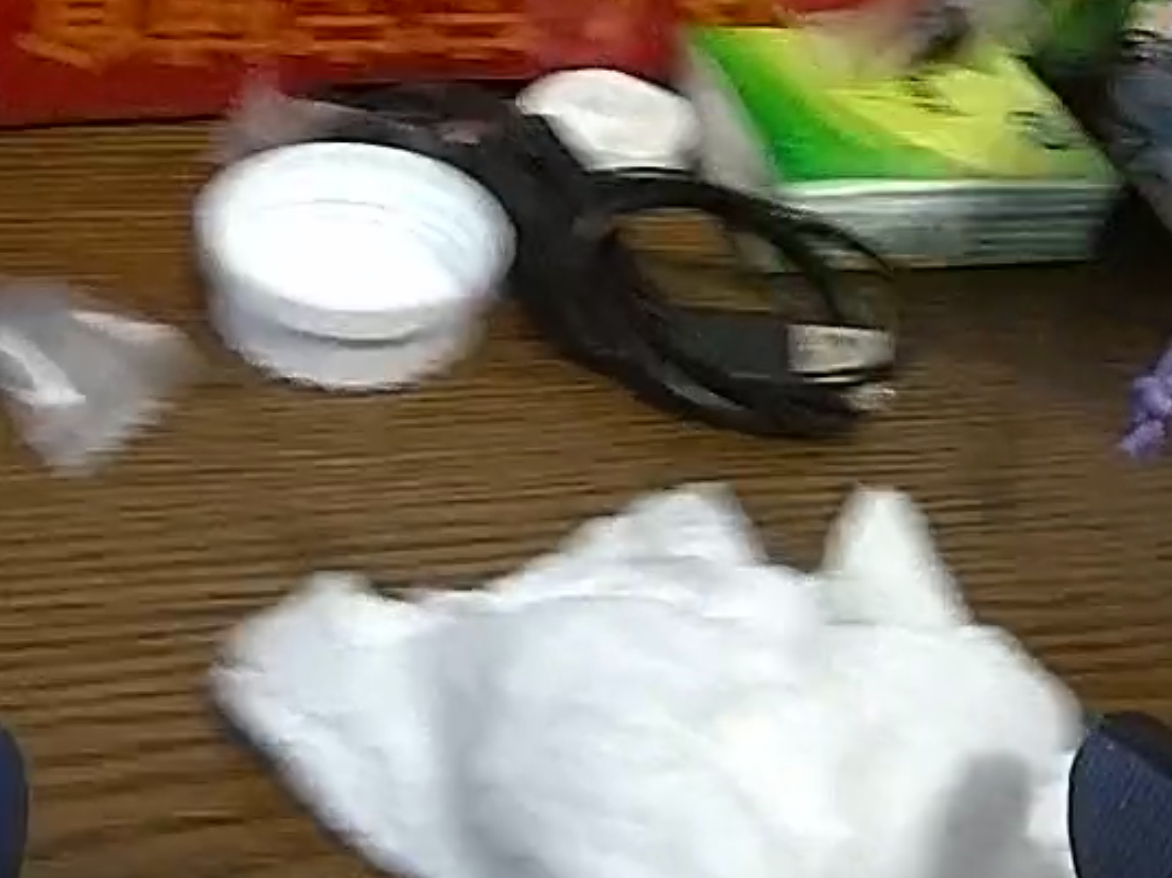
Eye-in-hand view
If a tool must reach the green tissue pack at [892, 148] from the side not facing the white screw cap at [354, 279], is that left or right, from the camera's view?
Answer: right
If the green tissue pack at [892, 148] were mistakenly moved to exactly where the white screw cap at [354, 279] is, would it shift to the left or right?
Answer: left
